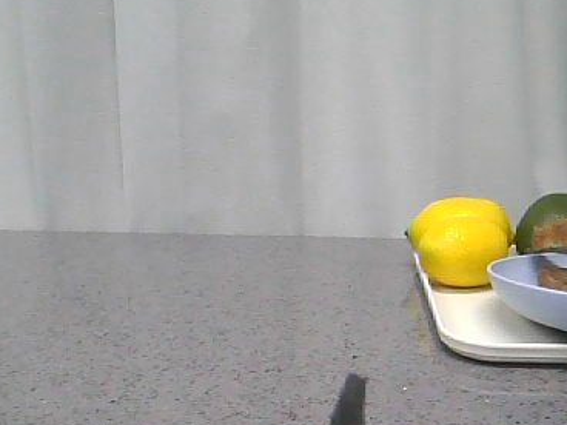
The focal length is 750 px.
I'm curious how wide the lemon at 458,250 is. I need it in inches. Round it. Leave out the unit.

3

